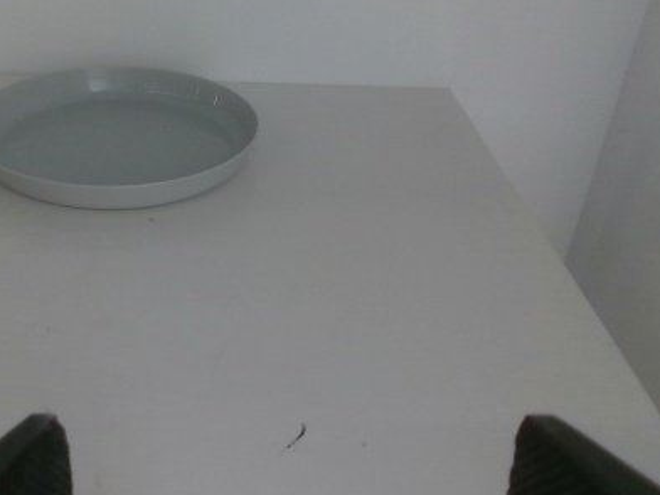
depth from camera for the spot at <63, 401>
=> 31.0 cm
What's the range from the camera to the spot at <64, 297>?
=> 36.8 cm
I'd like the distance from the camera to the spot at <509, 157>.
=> 69.4 cm
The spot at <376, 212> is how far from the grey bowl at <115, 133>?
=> 19.3 cm
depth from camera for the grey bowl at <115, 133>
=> 51.9 cm
